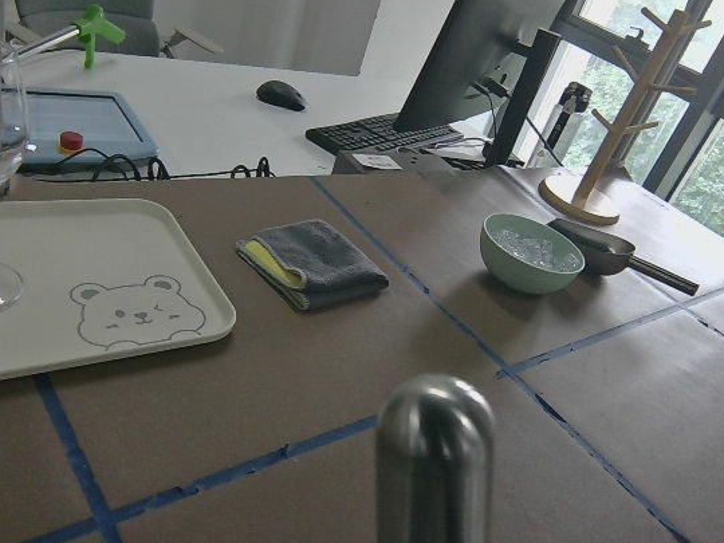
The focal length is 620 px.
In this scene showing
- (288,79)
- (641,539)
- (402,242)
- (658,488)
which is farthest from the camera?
(288,79)

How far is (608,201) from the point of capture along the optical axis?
112.5 centimetres

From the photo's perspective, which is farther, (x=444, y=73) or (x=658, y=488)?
(x=444, y=73)

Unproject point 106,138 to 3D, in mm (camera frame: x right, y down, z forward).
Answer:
(-379, -197, 944)

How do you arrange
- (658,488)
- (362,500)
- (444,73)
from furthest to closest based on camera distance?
(444,73), (658,488), (362,500)

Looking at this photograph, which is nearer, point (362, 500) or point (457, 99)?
point (362, 500)

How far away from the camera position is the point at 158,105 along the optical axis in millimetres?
1171

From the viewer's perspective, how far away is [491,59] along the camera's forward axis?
1.128 meters

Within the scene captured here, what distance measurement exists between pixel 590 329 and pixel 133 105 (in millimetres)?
871

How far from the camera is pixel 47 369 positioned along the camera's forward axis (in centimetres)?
45.4

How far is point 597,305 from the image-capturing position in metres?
0.802

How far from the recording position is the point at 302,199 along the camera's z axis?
2.636 feet

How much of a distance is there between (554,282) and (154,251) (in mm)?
444

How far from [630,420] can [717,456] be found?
95 mm

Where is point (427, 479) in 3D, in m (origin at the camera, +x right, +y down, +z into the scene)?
(0.012, 0.038, 0.114)

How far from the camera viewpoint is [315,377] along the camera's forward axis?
0.536 meters

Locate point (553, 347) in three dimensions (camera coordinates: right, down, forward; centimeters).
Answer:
(21.2, 8.5, 68.5)

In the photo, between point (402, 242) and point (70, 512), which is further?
point (402, 242)

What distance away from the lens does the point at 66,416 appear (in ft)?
1.424

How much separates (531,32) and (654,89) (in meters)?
0.302

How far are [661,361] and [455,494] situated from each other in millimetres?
710

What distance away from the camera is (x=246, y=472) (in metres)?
0.437

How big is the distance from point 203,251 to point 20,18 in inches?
59.34
